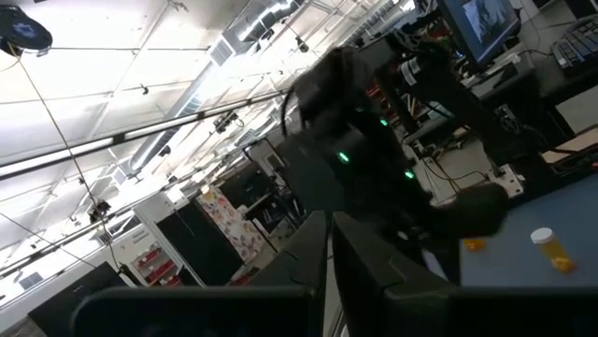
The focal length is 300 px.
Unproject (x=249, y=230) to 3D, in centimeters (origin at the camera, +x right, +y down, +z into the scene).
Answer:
(-78.6, 88.5, 452.3)

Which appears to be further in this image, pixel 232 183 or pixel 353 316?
pixel 232 183

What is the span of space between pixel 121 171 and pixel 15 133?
1.639 m

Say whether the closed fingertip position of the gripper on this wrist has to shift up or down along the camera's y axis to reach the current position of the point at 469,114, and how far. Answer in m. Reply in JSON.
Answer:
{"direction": "up", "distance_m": 0.120}

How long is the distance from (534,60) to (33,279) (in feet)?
17.595

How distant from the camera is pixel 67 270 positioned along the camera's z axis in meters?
4.085

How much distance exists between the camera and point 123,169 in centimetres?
461.7

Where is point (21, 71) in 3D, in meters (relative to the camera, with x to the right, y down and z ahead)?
(-2.428, -0.862, 2.592)

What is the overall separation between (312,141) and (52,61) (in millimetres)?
3485

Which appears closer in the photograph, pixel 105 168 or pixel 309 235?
pixel 309 235

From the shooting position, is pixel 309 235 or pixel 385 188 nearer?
pixel 309 235

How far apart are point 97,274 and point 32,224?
2.598 metres

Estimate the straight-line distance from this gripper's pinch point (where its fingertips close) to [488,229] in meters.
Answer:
0.204

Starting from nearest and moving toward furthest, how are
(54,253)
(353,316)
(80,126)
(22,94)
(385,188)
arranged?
(353,316) < (385,188) < (22,94) < (80,126) < (54,253)

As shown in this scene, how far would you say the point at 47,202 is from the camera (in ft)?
13.935

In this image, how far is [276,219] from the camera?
13.969 feet

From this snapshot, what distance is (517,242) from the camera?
0.530 meters

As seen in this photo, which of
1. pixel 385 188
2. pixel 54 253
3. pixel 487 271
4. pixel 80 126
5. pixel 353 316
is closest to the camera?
pixel 353 316

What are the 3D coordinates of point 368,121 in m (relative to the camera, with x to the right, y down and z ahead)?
(0.064, -0.048, 0.288)

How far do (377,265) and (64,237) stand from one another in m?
5.489

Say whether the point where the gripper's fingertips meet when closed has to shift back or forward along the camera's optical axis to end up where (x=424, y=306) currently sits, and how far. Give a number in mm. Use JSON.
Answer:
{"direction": "back", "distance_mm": 67}

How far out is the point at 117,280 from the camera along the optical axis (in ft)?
8.642

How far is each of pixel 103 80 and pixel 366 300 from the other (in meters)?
4.046

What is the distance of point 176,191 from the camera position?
482.0cm

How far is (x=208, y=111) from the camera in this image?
470.5 cm

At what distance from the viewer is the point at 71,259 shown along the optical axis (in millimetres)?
4181

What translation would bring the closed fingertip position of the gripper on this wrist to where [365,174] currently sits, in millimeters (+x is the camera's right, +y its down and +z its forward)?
(48, -16, 163)
